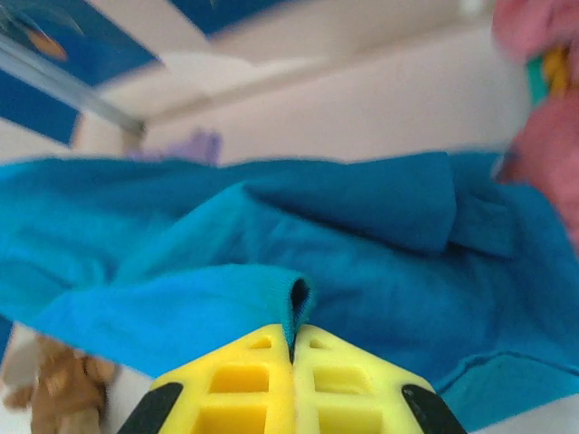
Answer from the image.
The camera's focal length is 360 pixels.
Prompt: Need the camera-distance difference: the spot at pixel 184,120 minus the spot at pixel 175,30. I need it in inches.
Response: 8.5 inches

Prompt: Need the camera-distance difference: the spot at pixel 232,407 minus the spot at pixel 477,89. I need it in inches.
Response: -16.1 inches

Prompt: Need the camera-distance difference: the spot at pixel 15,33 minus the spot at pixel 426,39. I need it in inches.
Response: 5.4 inches

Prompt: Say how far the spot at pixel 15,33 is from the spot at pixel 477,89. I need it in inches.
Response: 32.1 inches

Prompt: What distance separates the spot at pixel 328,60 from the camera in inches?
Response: 24.5 inches

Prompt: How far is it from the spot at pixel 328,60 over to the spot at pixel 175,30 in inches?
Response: 10.6 inches

